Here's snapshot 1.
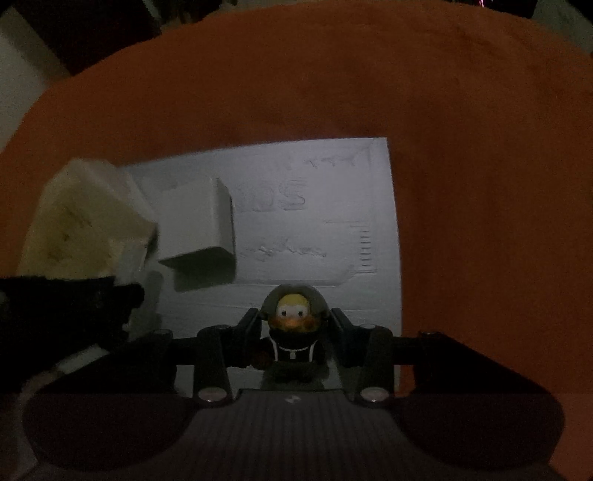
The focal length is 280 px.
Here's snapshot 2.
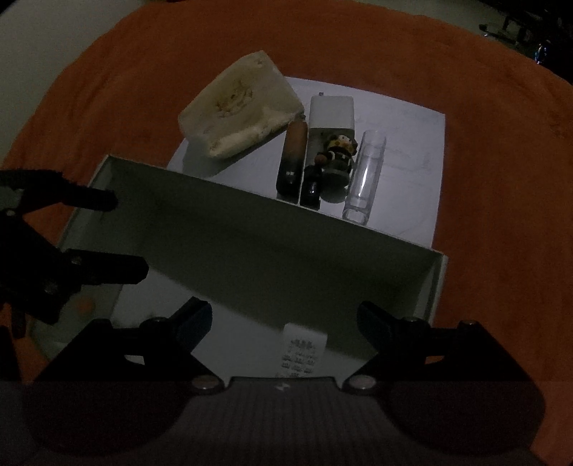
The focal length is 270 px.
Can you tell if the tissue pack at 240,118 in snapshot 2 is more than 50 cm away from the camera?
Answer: no
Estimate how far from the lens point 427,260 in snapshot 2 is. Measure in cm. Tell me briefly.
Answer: Its depth is about 18.9 cm.
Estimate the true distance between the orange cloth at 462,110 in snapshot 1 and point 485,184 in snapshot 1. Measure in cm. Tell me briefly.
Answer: ~10.1 cm
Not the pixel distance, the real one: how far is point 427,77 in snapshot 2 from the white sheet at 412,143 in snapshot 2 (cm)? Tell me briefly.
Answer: Looks like 17.6 cm.
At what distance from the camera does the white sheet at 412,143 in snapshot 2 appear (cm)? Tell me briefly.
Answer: That's 32.0 cm.
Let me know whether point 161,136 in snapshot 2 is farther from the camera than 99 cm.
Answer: no
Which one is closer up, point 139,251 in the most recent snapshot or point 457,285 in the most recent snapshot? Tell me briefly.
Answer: Point 457,285 in the most recent snapshot sits closer.
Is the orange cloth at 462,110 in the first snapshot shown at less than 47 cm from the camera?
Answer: yes
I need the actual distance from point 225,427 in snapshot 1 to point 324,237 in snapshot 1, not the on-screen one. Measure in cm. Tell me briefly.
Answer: About 19.6 cm apart.
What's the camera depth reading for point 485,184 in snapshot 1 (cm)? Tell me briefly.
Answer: Estimated at 22.1 cm.
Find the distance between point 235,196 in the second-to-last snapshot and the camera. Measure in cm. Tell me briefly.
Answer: 26.1 cm from the camera.
